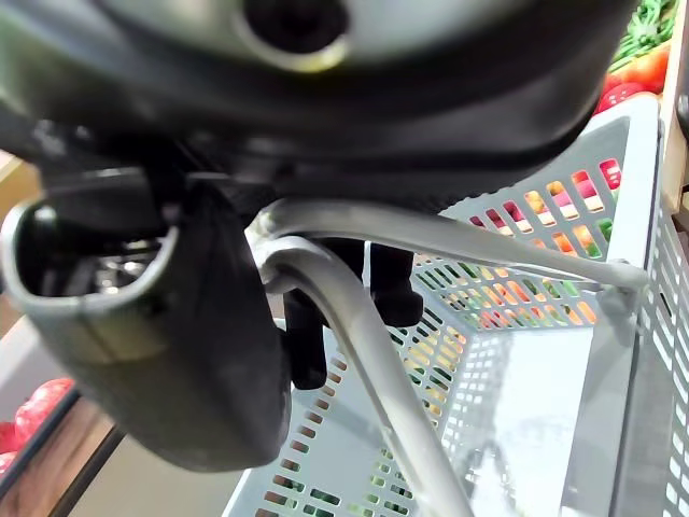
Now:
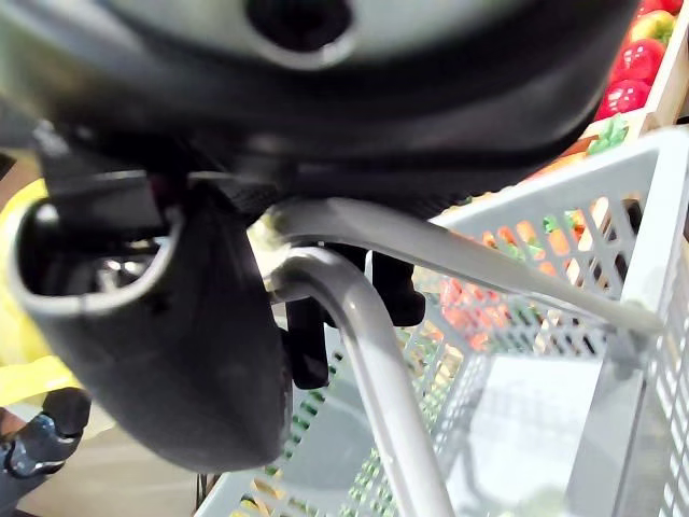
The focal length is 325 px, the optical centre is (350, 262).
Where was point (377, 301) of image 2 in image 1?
moved
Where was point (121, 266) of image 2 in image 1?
moved
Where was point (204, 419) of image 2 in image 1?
on the gripper
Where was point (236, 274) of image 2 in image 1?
on the gripper
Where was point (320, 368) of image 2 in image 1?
on the gripper
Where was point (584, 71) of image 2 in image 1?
on the gripper
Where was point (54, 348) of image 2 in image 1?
on the gripper
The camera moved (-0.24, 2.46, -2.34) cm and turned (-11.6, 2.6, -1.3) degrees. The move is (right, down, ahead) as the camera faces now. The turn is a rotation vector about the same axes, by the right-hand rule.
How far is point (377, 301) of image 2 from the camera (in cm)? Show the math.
Match in image 1: it moved, so can't triangulate
Estimated depth ≈ 8.4 cm
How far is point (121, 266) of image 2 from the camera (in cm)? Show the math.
Match in image 1: it moved, so can't triangulate
Estimated depth ≈ 5.1 cm
